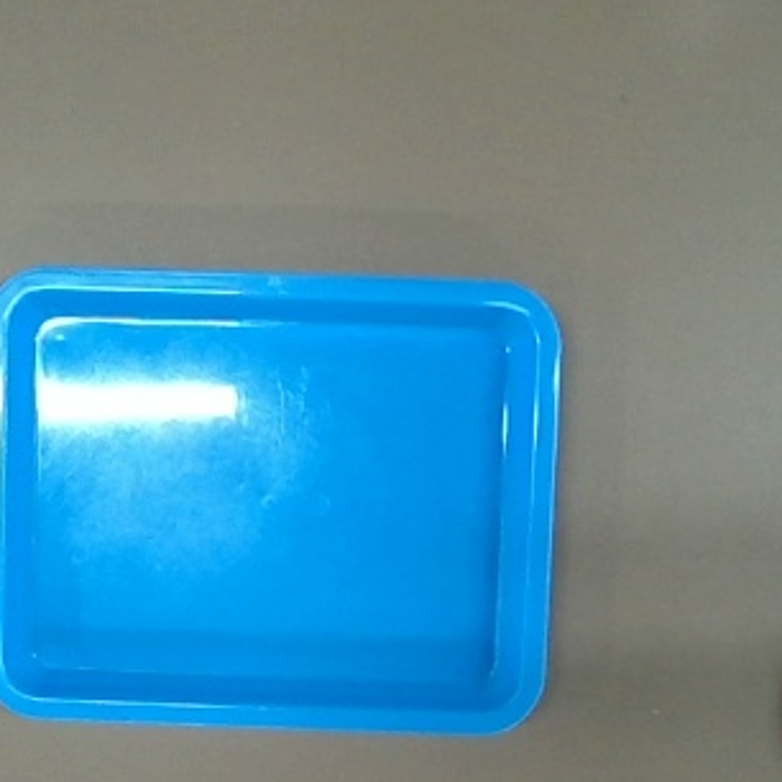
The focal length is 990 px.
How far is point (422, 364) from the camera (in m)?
0.600
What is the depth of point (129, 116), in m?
0.591
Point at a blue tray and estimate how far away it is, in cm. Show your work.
Position in the image: (272, 486)
Edges: (259, 724), (274, 277)
Size in the image = √((274 − 259)² + (724 − 277)²) = 447 px
Real size ≈ 26.1 cm
Distance = focal length × real size ÷ size in the image = 990 × 26.1 ÷ 447 = 57.8 cm
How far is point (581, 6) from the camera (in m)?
0.586
